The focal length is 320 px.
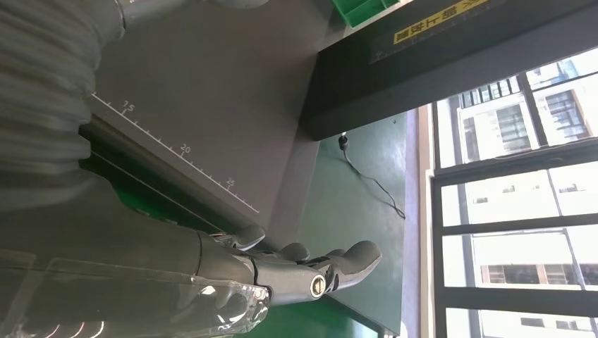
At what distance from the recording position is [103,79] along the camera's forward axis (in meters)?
0.21

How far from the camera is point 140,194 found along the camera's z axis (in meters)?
0.25

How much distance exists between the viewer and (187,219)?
0.904 feet

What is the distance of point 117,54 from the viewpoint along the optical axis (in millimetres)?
216

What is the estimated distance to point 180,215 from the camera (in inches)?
10.67

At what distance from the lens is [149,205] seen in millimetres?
261

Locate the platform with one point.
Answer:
[205,120]

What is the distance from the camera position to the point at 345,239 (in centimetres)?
46.0
